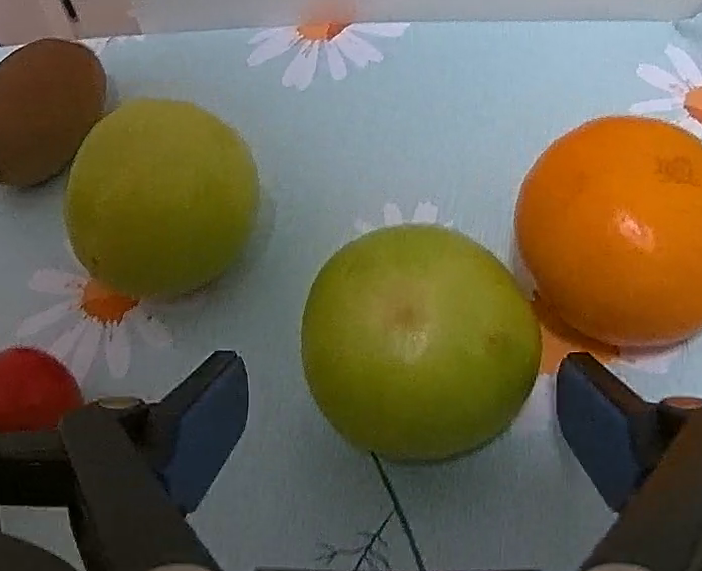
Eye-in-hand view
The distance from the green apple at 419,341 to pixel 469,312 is 12mm.
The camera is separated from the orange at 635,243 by 158mm.
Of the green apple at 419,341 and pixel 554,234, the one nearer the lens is the green apple at 419,341.
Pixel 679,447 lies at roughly 85mm from the camera.
